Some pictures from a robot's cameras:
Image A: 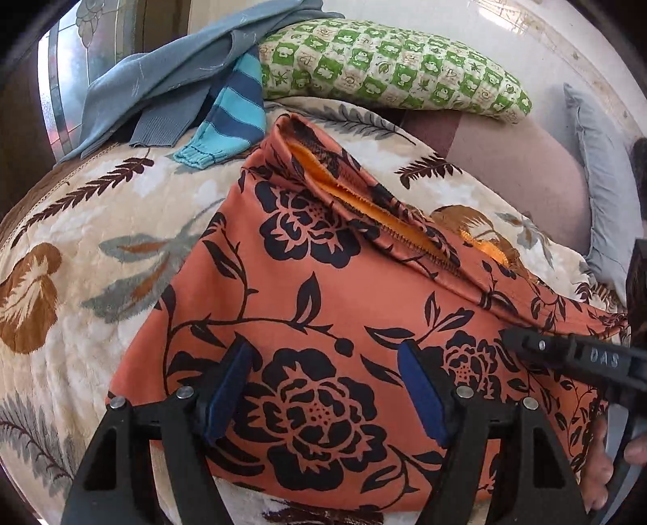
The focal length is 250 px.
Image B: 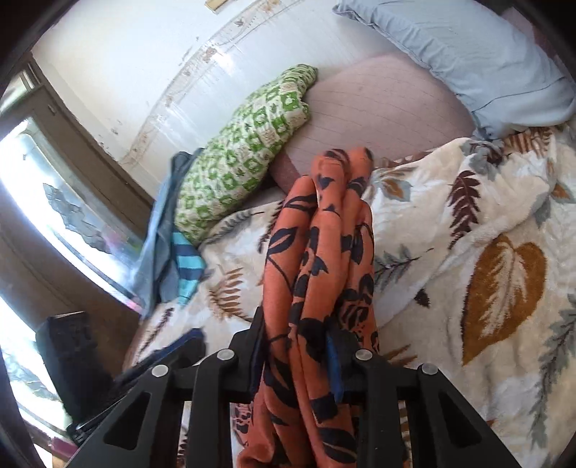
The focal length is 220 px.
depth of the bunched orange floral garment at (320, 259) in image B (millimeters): 115
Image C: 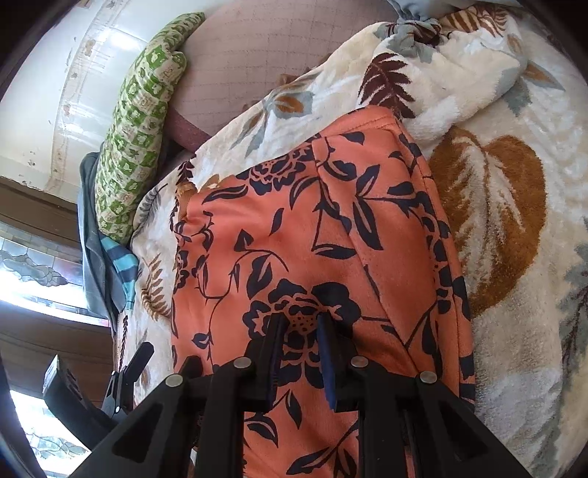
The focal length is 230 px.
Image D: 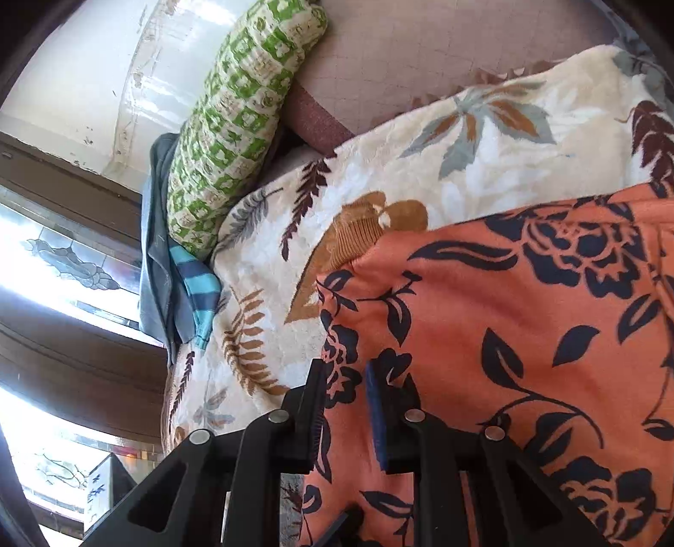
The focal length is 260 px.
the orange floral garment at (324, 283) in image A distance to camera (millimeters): 153
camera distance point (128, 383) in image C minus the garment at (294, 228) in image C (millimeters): 32
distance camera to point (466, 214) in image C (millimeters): 115
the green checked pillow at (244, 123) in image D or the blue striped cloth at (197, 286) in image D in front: green checked pillow
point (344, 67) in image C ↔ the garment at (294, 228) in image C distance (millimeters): 229
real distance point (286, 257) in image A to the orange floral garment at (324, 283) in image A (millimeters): 28
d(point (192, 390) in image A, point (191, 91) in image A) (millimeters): 395
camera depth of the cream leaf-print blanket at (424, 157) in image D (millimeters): 222
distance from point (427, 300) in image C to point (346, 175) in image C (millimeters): 79
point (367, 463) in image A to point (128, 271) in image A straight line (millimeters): 199
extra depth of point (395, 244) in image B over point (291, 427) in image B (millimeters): 194
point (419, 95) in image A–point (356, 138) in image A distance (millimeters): 146
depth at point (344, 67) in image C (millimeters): 195
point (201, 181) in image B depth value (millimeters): 554
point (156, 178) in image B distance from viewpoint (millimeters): 1099
